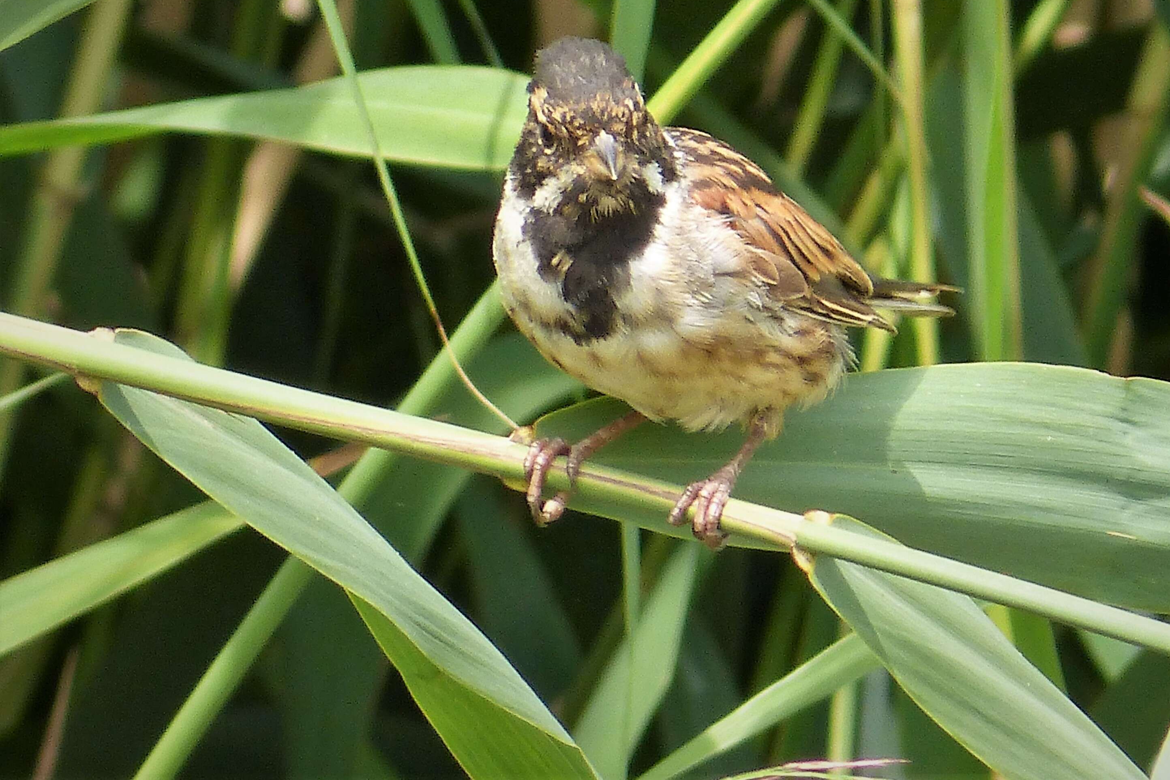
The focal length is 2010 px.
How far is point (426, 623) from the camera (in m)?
0.330
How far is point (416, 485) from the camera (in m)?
0.436
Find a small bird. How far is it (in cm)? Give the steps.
Position in the image: (669, 272)
Endpoints: (530, 85), (781, 420)
Span in the image = √((781 − 530)² + (420 − 85)²) = 419 px
Actual span ≈ 8.6 cm
Depth = focal length × actual span ÷ span in the image = 2010 × 8.6 ÷ 419 = 41.3 cm
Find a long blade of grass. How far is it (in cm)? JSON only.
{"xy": [988, 81], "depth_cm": 40.3}
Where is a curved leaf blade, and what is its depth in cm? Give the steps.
Position in the image: (338, 556)
Endpoints: (118, 340), (590, 775)
Span in the image = √((590 − 118)² + (775 − 340)²) = 642 px
Actual span ≈ 10.6 cm
Depth = focal length × actual span ÷ span in the image = 2010 × 10.6 ÷ 642 = 33.2 cm
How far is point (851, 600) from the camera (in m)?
0.336
